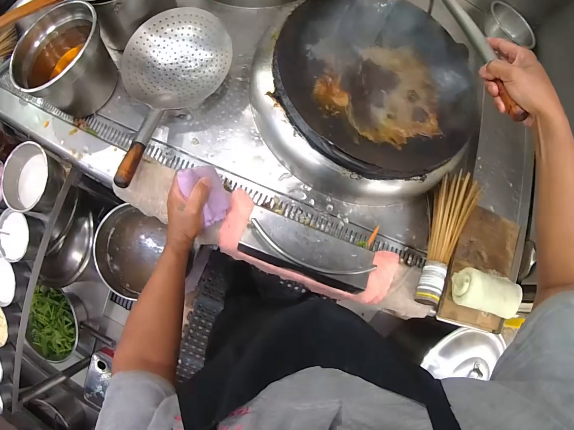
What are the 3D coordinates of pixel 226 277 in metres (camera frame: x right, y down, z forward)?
(-0.267, 0.277, 1.337)

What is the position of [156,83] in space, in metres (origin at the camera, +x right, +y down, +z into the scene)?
(-0.302, -0.293, 0.620)

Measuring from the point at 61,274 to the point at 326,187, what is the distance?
0.84 meters

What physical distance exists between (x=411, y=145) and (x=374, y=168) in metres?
0.14

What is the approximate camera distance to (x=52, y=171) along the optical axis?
22.04 inches

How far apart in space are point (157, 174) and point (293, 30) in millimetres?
396

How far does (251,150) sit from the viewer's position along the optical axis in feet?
2.16

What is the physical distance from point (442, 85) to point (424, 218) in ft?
1.03

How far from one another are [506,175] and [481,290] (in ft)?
1.08

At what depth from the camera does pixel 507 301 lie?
0.54 m

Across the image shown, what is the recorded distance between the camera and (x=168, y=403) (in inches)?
10.35

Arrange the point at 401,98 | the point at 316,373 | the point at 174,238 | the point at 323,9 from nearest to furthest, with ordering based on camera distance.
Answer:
the point at 316,373, the point at 174,238, the point at 323,9, the point at 401,98

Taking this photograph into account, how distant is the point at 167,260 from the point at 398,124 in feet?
1.72

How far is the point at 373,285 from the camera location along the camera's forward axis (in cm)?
58.6

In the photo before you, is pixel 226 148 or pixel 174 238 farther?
pixel 226 148

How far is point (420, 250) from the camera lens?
0.68 meters

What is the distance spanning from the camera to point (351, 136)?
58.0 centimetres

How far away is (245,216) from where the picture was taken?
1.880 ft

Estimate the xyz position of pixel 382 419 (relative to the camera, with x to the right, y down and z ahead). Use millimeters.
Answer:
(74, 168, 205)

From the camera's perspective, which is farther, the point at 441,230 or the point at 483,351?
the point at 483,351

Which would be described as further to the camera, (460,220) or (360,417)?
(460,220)

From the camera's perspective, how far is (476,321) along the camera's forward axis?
57.4cm

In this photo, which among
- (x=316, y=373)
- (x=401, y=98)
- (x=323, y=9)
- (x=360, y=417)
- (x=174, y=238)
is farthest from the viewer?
(x=401, y=98)
